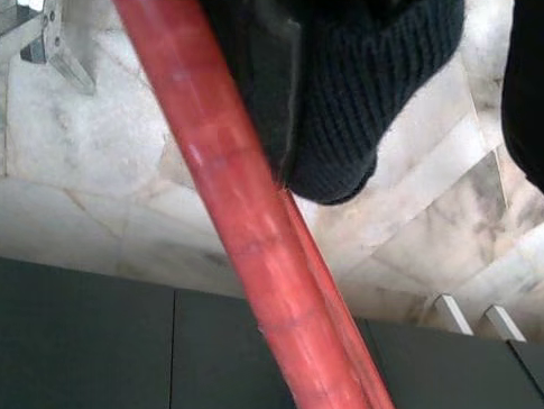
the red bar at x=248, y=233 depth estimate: 6.1 cm.
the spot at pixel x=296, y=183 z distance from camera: 7.8 cm.
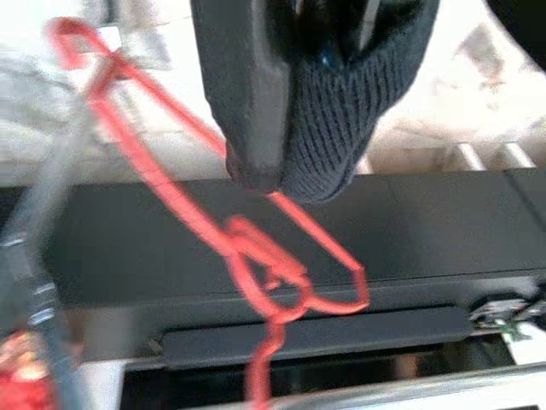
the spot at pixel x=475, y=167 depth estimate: 99.6 cm.
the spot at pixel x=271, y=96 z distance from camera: 5.8 cm.
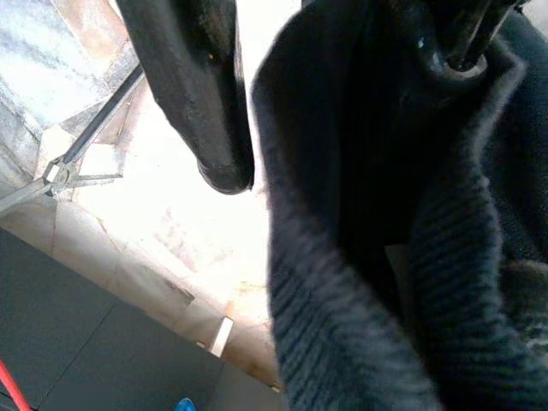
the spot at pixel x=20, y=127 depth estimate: 95.1 cm.
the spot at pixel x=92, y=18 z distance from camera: 84.8 cm.
